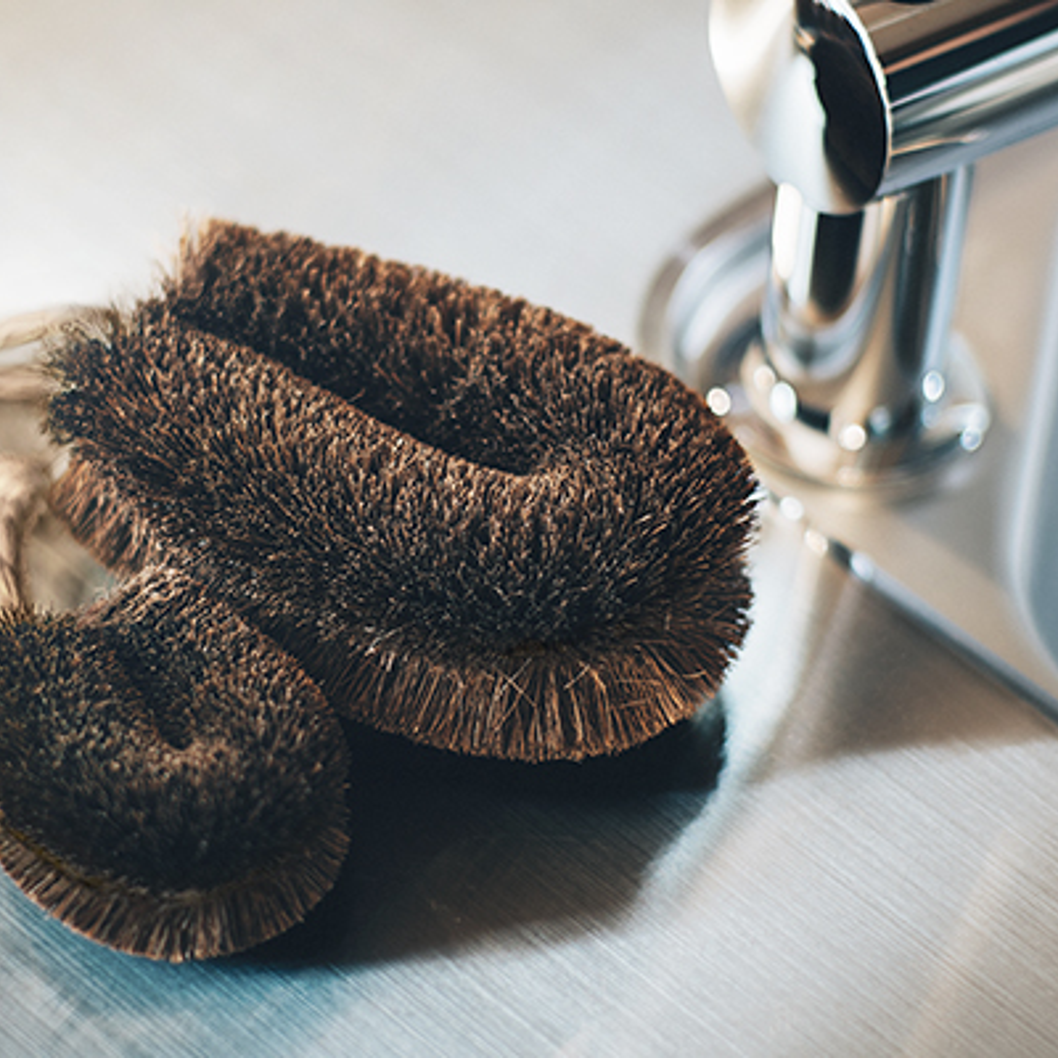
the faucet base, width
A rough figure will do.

about 2in

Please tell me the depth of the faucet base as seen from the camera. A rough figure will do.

about 12in

